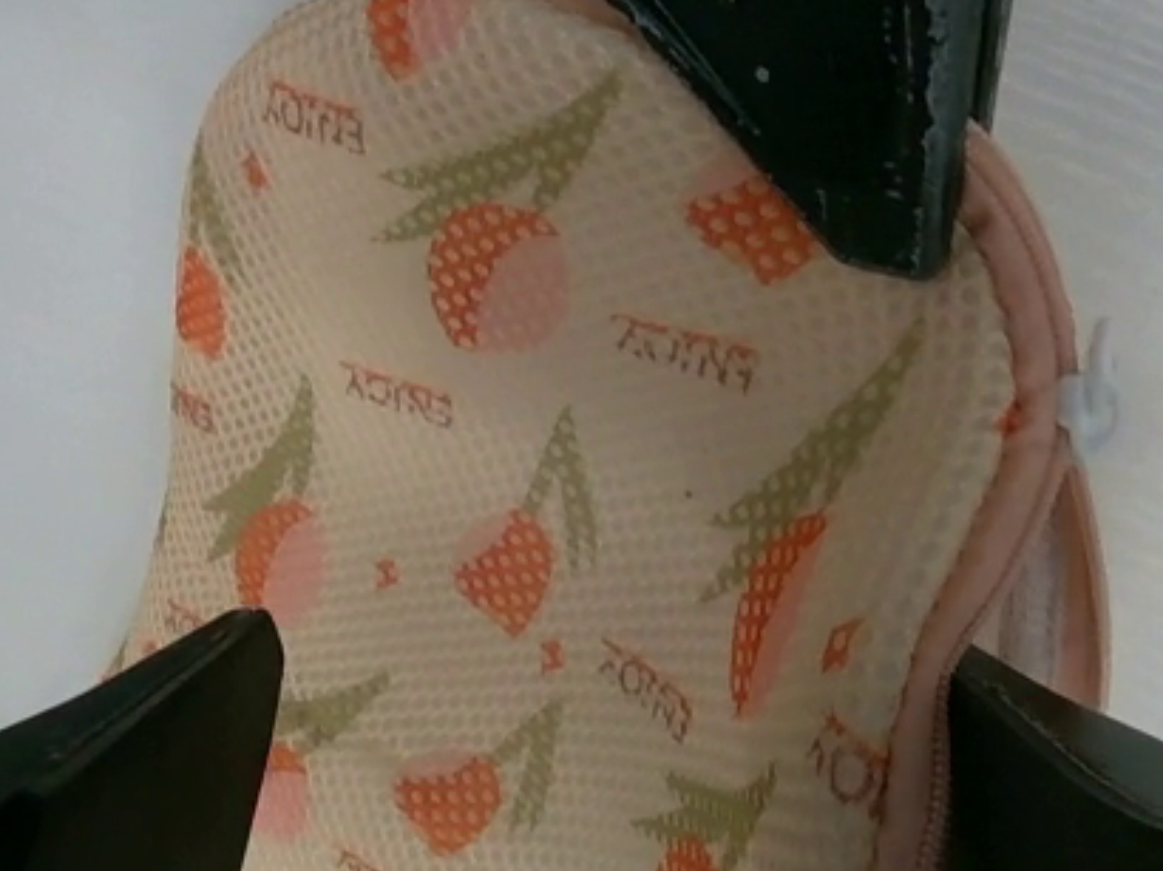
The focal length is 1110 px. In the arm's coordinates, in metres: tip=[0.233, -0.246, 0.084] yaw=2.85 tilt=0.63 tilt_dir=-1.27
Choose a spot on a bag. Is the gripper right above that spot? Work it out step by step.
Bag: pixel (622, 506)
Going straight down, the gripper lands at: (605, 591)
Offset right in the picture ≈ 0.002 m
Offset up in the picture ≈ 0.013 m
Picture right, in the arm's axes = (cos(yaw), sin(yaw)) = (cos(2.85), sin(2.85)) = (-0.958, 0.287)
Picture up, in the arm's axes = (-sin(yaw), cos(yaw)) = (-0.287, -0.958)
Move = offset right × picture right + offset up × picture up = 0.002 × (-0.958, 0.287) + 0.013 × (-0.287, -0.958) = (-0.006, -0.012) m
New position = tip + move = (0.233, -0.246) + (-0.006, -0.012) = (0.227, -0.258) m
Length of the move = √((-0.006)² + (-0.012)²) = 0.013 m
Lined up (within 0.02 m)? 0.013 < 0.02, so yes
